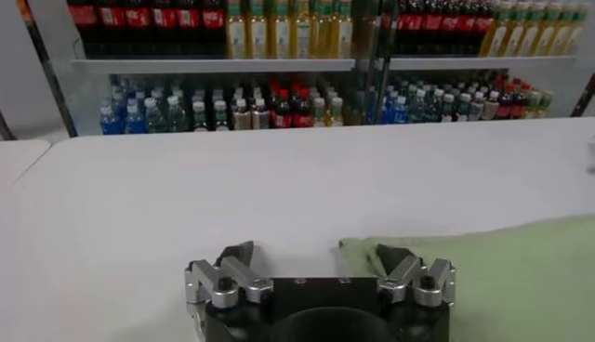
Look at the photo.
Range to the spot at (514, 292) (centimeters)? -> 21.2 centimeters
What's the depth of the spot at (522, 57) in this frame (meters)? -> 1.218 meters
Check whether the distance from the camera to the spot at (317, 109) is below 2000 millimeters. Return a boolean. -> true
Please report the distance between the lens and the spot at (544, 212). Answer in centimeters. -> 28.8 centimeters
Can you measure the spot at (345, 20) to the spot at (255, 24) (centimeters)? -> 30.2 centimeters
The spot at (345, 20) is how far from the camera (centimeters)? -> 102.1 centimeters
